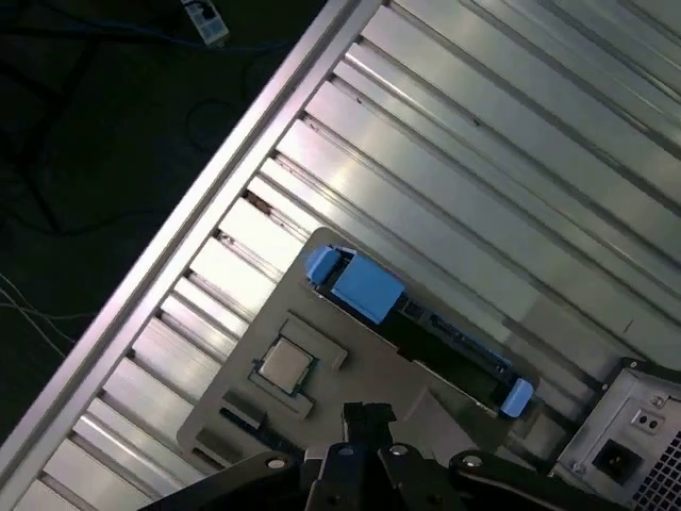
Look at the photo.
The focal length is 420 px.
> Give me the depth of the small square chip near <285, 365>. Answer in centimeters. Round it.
32 cm
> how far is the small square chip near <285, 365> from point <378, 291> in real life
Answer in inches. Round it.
7 in
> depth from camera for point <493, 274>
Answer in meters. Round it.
0.35 m
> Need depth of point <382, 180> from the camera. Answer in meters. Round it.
0.35 m
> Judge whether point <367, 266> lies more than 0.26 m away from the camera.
No
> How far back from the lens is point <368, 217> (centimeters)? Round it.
35 cm
